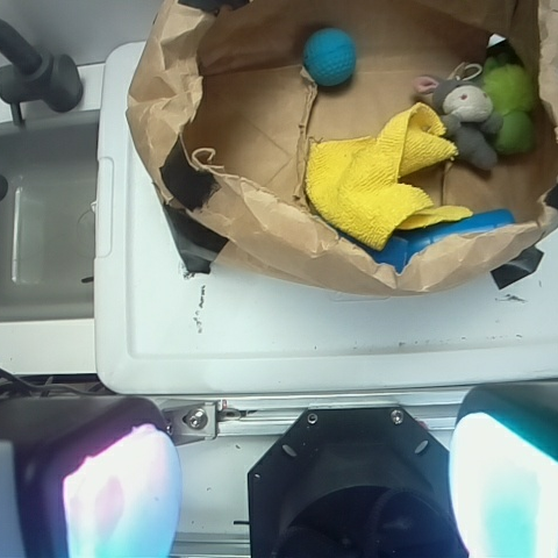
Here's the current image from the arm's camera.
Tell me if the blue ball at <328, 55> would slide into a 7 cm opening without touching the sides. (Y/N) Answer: Y.
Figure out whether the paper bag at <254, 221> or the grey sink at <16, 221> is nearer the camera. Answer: The paper bag.
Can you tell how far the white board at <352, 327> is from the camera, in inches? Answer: 11.1 in.
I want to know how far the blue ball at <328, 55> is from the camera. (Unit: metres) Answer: 0.268 m.
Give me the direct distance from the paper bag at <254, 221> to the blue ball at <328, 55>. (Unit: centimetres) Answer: 17.2 cm.
